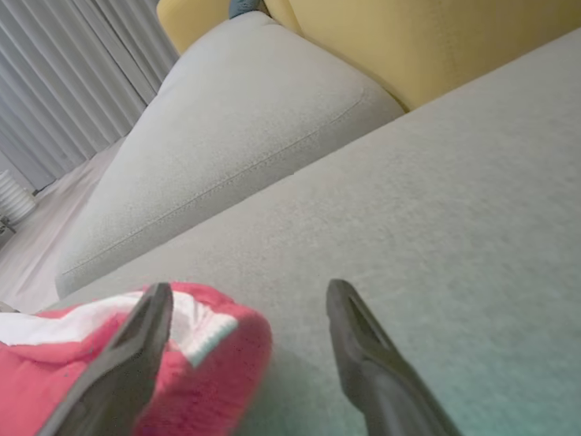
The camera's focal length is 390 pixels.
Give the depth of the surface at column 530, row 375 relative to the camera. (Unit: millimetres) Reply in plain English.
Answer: The camera is separated from the surface at column 530, row 375 by 111 mm.
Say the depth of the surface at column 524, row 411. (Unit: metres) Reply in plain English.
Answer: Relative to the camera, the surface at column 524, row 411 sits at a depth of 0.104 m.
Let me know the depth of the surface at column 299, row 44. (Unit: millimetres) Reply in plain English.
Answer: Seen from the camera, the surface at column 299, row 44 lies at a depth of 836 mm.
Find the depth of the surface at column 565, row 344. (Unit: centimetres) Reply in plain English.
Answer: The z-distance from the camera to the surface at column 565, row 344 is 11.4 cm.
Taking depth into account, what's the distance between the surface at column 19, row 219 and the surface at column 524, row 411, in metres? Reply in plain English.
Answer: From the surface at column 19, row 219 to the surface at column 524, row 411 it is 3.603 m.
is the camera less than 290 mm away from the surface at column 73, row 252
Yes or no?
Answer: no
